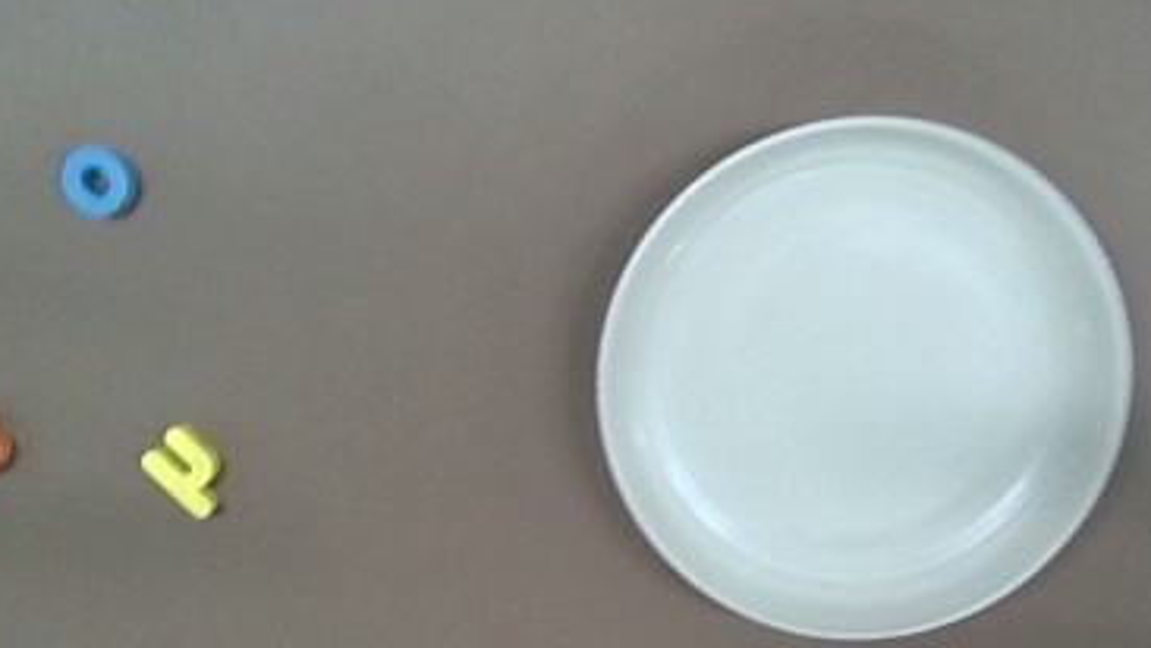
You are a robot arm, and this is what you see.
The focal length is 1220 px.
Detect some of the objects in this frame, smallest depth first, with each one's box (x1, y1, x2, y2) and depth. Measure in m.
blue letter o: [63, 145, 142, 220]; 0.462 m
white plate: [598, 116, 1132, 639]; 0.474 m

